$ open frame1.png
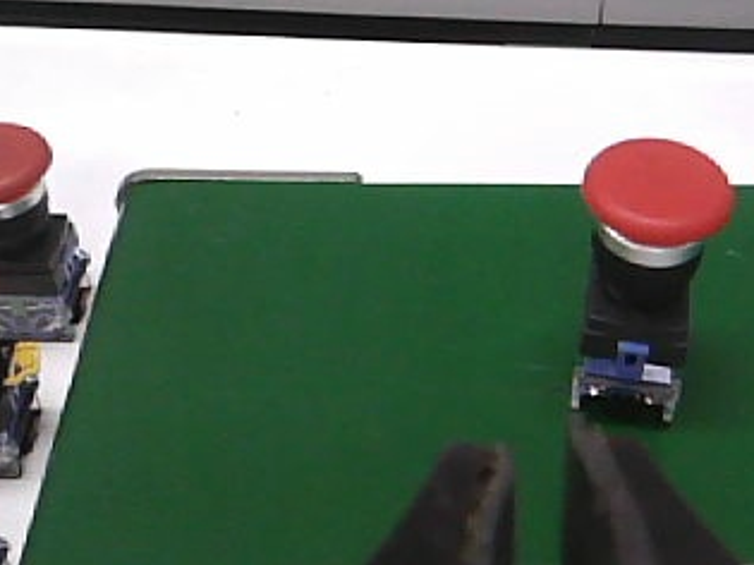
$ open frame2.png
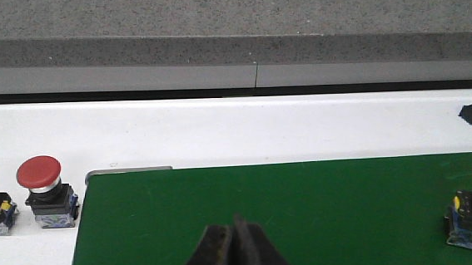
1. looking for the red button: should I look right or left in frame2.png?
left
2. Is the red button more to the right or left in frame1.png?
right
